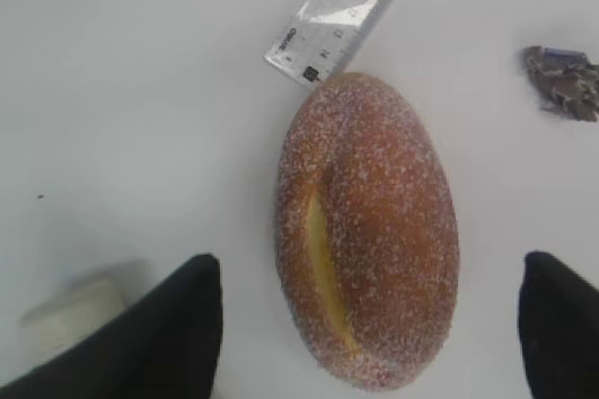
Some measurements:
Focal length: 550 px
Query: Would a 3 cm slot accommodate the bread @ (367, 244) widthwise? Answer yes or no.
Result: no
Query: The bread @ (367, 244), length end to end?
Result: Roughly 10.8 cm at its longest.
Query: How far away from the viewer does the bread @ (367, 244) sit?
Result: Close to 16.8 cm.
